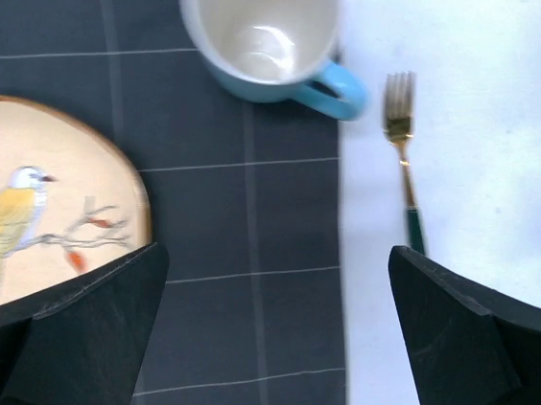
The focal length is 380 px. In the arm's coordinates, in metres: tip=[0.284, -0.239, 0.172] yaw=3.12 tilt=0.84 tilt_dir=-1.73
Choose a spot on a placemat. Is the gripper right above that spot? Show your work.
Placemat: at (248, 261)
Spot straight below the gripper: (255, 220)
Offset right in the picture: about -0.005 m
Offset up in the picture: about -0.032 m
Picture right, in the arm's axes = (cos(yaw), sin(yaw)) = (cos(3.12), sin(3.12)) = (-1.000, 0.022)
Picture up, in the arm's axes = (-sin(yaw), cos(yaw)) = (-0.022, -1.000)
Move = offset right * picture right + offset up * picture up = -0.005 * (-1.000, 0.022) + (-0.032) * (-0.022, -1.000) = (0.006, 0.032) m
Goal = tip + move = (0.284, -0.239) + (0.006, 0.032) = (0.290, -0.207) m
Length of the move = sqrt(0.006^2 + 0.032^2) = 0.033 m
Lined up (within 0.02 m)? 0.033 >= 0.02, so no
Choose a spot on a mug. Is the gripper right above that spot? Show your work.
Mug: at (263, 32)
Spot straight below the gripper: (255, 220)
Offset right in the picture: about 0.006 m
Offset up in the picture: about 0.146 m
Picture right, in the arm's axes = (cos(yaw), sin(yaw)) = (cos(3.12), sin(3.12)) = (-1.000, 0.022)
Picture up, in the arm's axes = (-sin(yaw), cos(yaw)) = (-0.022, -1.000)
Move = offset right * picture right + offset up * picture up = 0.006 * (-1.000, 0.022) + 0.146 * (-0.022, -1.000) = (-0.009, -0.146) m
Goal = tip + move = (0.284, -0.239) + (-0.009, -0.146) = (0.275, -0.385) m
Length of the move = sqrt((-0.009)^2 + (-0.146)^2) = 0.146 m
Lined up (within 0.02 m)? 0.146 >= 0.02, so no
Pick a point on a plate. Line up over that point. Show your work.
Plate: at (46, 193)
Spot straight below the gripper: (255, 220)
Offset right in the picture: about -0.153 m
Offset up in the picture: about 0.022 m
Picture right, in the arm's axes = (cos(yaw), sin(yaw)) = (cos(3.12), sin(3.12)) = (-1.000, 0.022)
Picture up, in the arm's axes = (-sin(yaw), cos(yaw)) = (-0.022, -1.000)
Move = offset right * picture right + offset up * picture up = -0.153 * (-1.000, 0.022) + 0.022 * (-0.022, -1.000) = (0.153, -0.025) m
Goal = tip + move = (0.284, -0.239) + (0.153, -0.025) = (0.437, -0.264) m
Length of the move = sqrt(0.153^2 + (-0.025)^2) = 0.155 m
Lined up before the move (within 0.02 m)? 0.155 >= 0.02, so no
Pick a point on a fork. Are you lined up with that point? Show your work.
Fork: at (401, 118)
Spot straight below the gripper: (255, 220)
Offset right in the picture: about 0.118 m
Offset up in the picture: about 0.084 m
Picture right, in the arm's axes = (cos(yaw), sin(yaw)) = (cos(3.12), sin(3.12)) = (-1.000, 0.022)
Picture up, in the arm's axes = (-sin(yaw), cos(yaw)) = (-0.022, -1.000)
Move = offset right * picture right + offset up * picture up = 0.118 * (-1.000, 0.022) + 0.084 * (-0.022, -1.000) = (-0.120, -0.081) m
Goal = tip + move = (0.284, -0.239) + (-0.120, -0.081) = (0.164, -0.320) m
Length of the move = sqrt((-0.120)^2 + (-0.081)^2) = 0.145 m
Lined up (within 0.02 m)? 0.145 >= 0.02, so no
